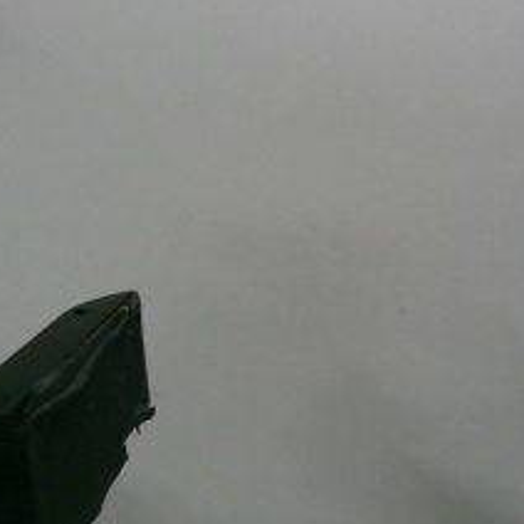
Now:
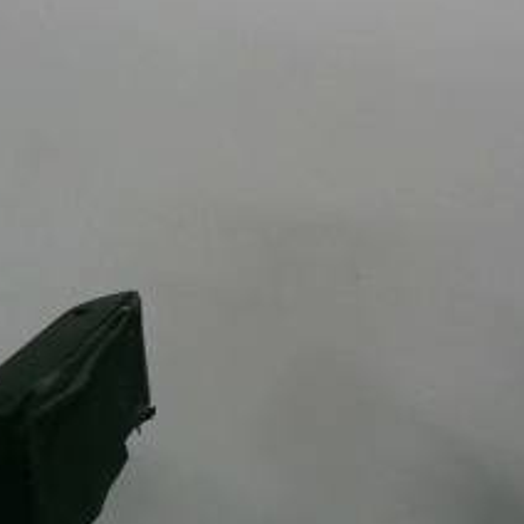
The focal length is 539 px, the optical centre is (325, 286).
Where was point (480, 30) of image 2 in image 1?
[515, 68]
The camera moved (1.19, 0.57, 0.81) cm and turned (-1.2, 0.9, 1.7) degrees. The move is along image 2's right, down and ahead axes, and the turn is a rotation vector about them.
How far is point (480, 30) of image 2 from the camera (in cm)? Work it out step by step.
Match in image 1: (515, 68)
Lens distortion: small
Without the rotation = (515, 68) rotated by (1.2, -0.9, -1.7) degrees = (500, 50)
Shift in x = 500 − 480 = 20 px
Pixels from centre = 500 − 325 = 175 px
Depth = (focal length × move right − pixels from centre × move ahead) / shift = (539 × 1.19 − 175 × 0.81) / 20 = (641.41 − 141.75) / 20 = 499.66 / 20 = 25.0 cm
